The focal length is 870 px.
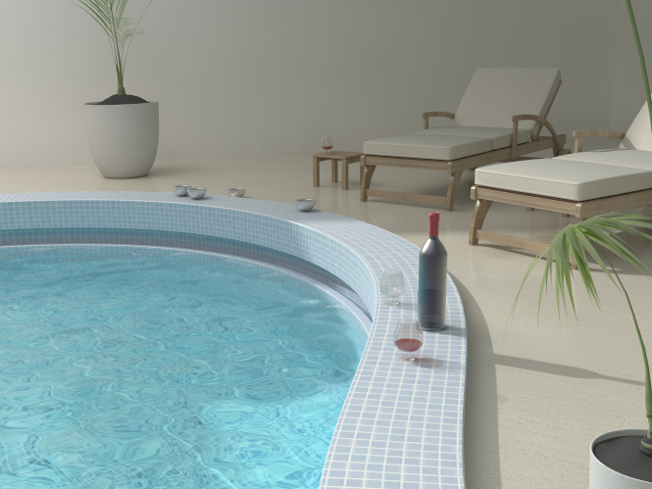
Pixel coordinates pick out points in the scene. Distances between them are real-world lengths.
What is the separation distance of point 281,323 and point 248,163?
13.8ft

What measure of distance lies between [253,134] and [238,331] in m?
4.88

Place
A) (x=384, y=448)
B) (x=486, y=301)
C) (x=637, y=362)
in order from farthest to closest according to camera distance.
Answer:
1. (x=486, y=301)
2. (x=637, y=362)
3. (x=384, y=448)

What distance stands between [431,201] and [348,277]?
1571 millimetres

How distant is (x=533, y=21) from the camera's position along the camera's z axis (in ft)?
31.0

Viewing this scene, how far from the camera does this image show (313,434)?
315 centimetres

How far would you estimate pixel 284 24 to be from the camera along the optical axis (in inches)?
345

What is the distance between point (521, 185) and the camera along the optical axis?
459 centimetres

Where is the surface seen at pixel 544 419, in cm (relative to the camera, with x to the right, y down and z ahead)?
(66, 53, 267)

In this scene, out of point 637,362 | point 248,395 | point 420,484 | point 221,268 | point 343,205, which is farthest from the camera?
point 343,205

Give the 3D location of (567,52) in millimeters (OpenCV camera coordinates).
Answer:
(2567, -2046, 9636)

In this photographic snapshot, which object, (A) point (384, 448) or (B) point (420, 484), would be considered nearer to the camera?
(B) point (420, 484)

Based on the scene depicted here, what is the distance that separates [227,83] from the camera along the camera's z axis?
28.6ft

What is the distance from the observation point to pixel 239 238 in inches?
224

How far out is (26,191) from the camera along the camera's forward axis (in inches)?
275

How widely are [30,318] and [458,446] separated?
2922 mm

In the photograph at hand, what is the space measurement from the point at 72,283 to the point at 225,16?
167 inches

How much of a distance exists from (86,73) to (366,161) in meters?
3.51

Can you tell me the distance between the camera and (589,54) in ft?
31.9

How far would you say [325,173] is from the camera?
25.1ft

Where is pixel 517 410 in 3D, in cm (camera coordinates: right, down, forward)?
(60, 52, 274)

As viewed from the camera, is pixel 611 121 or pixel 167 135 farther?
pixel 611 121

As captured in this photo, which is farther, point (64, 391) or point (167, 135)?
point (167, 135)
